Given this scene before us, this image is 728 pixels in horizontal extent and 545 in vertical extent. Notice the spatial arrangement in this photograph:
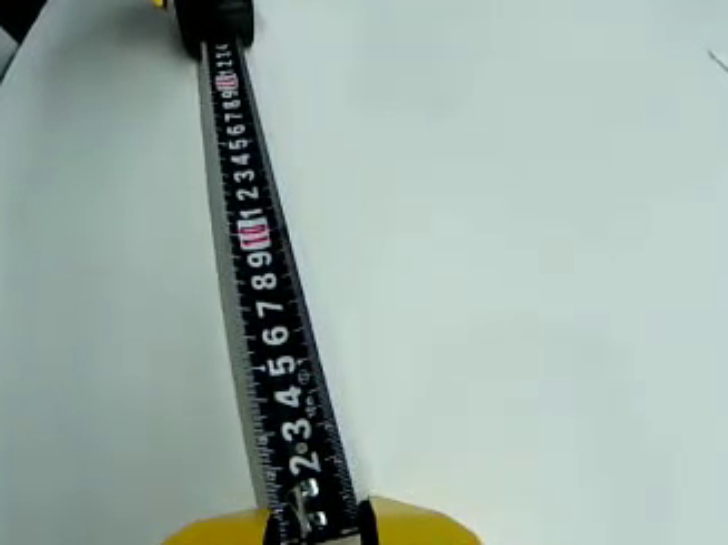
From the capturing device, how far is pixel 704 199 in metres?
0.20

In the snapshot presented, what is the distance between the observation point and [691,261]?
0.18 meters

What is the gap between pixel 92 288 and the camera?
0.524 ft

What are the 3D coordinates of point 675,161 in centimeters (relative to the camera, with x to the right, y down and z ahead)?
(17.6, -6.2, 21.8)

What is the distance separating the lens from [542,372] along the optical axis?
5.94 inches

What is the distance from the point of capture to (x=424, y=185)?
19.3cm

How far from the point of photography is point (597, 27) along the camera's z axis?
11.75 inches

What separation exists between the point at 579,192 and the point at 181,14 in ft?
0.74

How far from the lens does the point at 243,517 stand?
9.5 cm

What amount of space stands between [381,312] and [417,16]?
218mm

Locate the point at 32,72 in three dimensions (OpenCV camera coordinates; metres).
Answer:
(-0.229, -0.146, 0.251)

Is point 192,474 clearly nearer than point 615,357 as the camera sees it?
Yes

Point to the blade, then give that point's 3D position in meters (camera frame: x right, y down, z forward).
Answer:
(259, 299), at (-0.034, 0.009, 0.150)

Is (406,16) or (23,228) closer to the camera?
(23,228)

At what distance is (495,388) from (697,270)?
0.12 meters

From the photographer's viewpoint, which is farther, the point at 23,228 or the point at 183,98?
the point at 183,98

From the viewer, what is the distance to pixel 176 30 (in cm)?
26.7

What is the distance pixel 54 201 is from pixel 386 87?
173 mm
